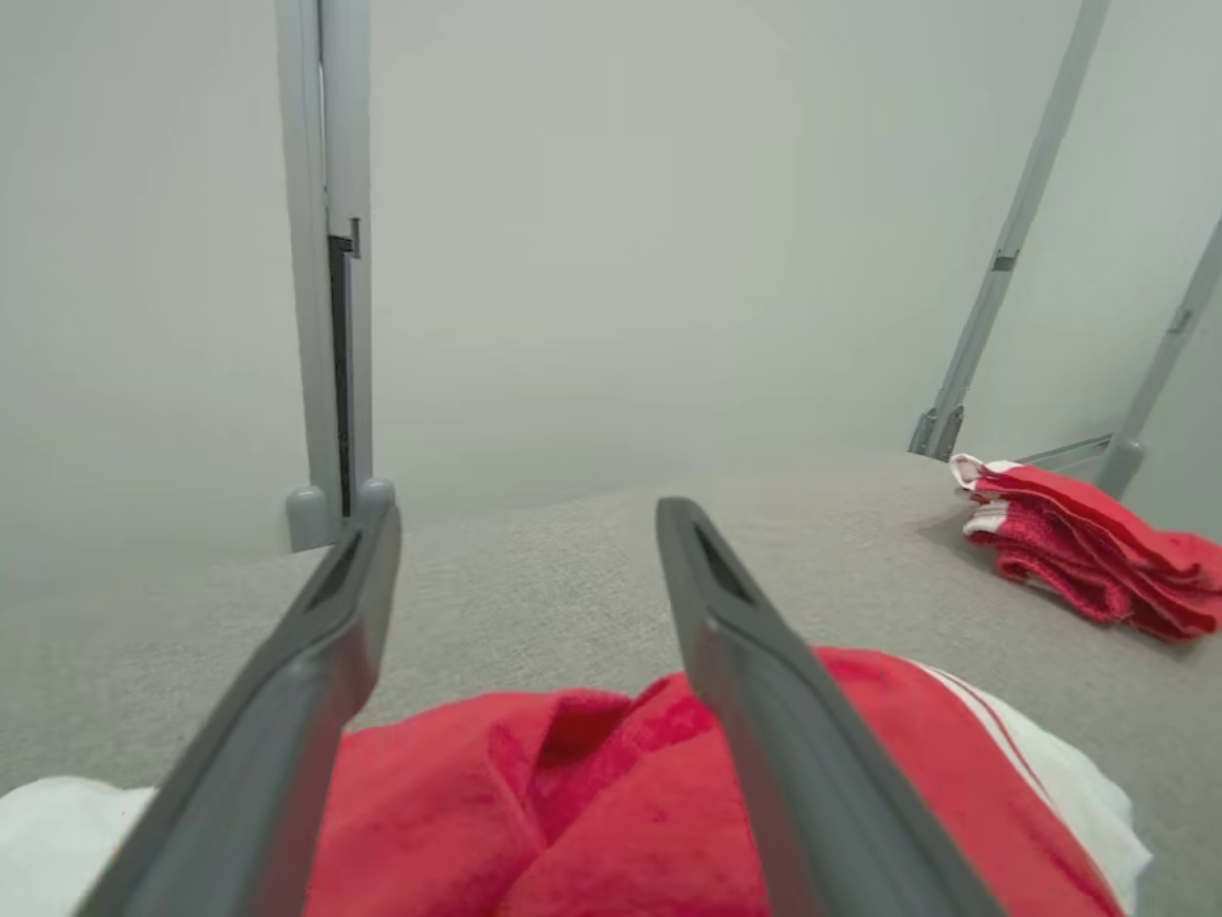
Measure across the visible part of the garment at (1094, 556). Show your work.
True span ≈ 6.3 cm
Edges: (1072, 606), (1119, 504)
Span in pixels = √((1119 - 1072)² + (606 - 504)²) = 112 px
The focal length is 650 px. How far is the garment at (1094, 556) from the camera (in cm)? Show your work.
Distance = focal length · true span / span in pixels = 650 · 6.3 / 112 = 36.6 cm
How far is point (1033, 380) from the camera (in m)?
1.180
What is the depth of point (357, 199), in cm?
56.0
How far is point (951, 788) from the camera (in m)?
0.168
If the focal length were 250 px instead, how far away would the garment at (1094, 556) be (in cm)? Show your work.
Distance = focal length · true span / span in pixels = 250 · 6.3 / 112 = 14.1 cm
